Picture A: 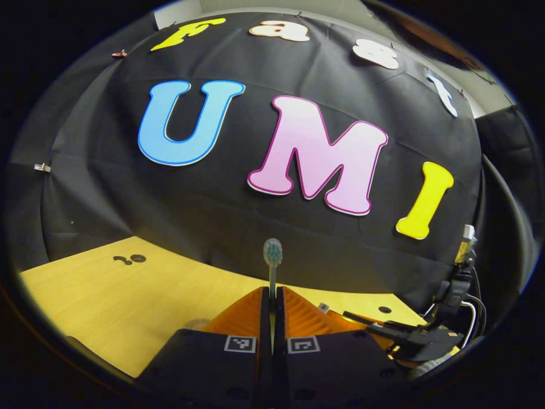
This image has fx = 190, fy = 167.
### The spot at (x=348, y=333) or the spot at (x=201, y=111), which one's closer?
Going with the spot at (x=348, y=333).

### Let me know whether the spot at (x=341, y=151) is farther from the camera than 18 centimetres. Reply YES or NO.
YES

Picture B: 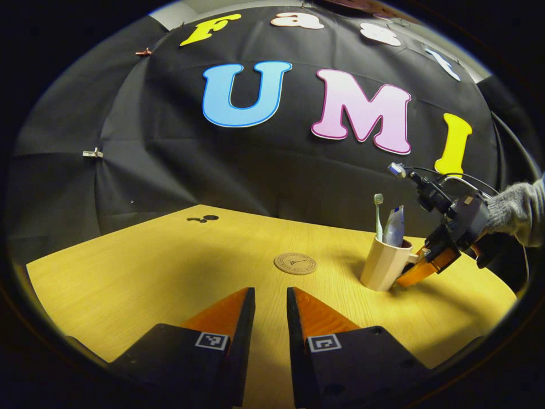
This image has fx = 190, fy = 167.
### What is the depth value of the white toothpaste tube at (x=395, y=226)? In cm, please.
Somewhere near 27.8 centimetres.

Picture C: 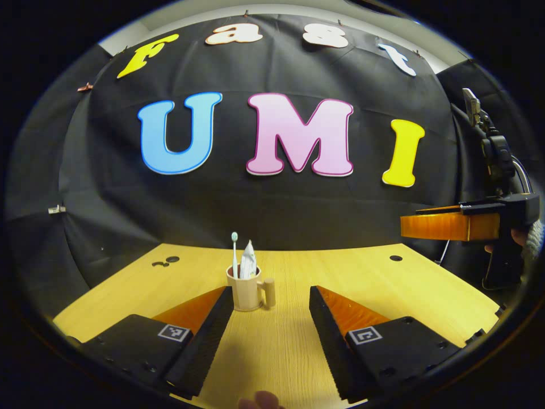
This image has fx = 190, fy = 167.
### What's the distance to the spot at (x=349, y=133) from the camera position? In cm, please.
Its depth is about 53.5 centimetres.

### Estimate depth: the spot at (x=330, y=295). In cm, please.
Its depth is about 12.2 centimetres.

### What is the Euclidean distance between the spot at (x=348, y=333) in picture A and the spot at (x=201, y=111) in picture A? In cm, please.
About 56.2 centimetres apart.

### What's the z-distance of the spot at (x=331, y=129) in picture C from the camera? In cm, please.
I'd say 53.2 centimetres.

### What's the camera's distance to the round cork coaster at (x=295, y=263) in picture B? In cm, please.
Roughly 36.0 centimetres.

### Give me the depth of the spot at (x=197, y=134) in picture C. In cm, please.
51.6 centimetres from the camera.

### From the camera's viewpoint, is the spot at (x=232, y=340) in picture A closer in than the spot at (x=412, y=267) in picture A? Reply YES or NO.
YES

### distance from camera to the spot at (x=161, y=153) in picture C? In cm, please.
I'd say 52.1 centimetres.

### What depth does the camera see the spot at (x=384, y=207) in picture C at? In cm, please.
It's 60.7 centimetres away.

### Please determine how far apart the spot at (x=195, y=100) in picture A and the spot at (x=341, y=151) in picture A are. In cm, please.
approx 44.9 centimetres

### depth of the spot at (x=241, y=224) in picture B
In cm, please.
Looks like 56.7 centimetres.

